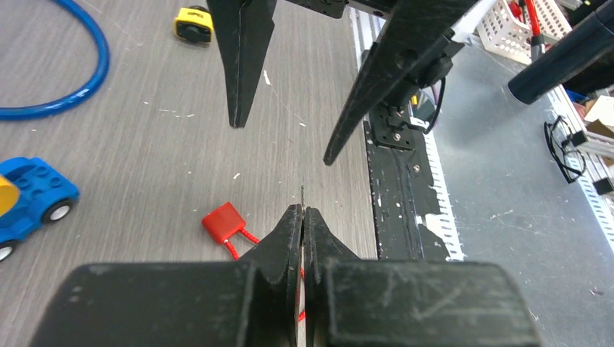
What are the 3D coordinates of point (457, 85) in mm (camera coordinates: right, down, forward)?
(295, -175, 611)

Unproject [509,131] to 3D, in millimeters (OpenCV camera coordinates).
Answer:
(388, -82, 596)

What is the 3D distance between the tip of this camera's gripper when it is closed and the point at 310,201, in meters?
0.231

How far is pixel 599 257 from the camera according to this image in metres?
0.510

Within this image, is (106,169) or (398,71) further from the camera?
(106,169)

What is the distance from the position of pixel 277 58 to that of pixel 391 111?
194 mm

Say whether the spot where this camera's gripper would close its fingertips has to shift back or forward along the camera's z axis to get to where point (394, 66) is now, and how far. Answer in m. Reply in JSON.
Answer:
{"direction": "back", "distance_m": 0.021}

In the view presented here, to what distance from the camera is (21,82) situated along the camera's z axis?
327mm

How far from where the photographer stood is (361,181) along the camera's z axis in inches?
16.56

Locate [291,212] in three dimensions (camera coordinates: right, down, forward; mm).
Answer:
(-7, 16, 134)

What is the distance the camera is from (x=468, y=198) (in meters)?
0.472

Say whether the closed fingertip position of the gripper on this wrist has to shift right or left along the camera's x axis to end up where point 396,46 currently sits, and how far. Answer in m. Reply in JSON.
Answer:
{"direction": "right", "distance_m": 0.038}

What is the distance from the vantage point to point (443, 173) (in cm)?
47.9

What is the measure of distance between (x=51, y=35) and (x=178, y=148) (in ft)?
0.675

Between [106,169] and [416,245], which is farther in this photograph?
[416,245]

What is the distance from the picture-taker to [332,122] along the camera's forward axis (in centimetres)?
45.3

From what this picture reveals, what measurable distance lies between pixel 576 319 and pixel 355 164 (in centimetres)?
37.5

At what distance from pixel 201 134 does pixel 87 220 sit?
145mm

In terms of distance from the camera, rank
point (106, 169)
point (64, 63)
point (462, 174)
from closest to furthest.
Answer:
point (106, 169) → point (64, 63) → point (462, 174)

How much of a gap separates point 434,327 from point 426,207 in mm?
433

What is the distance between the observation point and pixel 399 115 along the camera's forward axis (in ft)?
1.618

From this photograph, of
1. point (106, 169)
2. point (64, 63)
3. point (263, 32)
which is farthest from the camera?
point (64, 63)

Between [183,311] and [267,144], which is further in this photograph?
[267,144]

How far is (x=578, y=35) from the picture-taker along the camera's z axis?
551mm

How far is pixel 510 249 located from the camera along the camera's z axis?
0.451 meters

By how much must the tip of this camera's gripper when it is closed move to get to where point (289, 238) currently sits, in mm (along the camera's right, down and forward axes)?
(-3, 2, -49)

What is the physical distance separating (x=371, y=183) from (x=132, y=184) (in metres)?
0.287
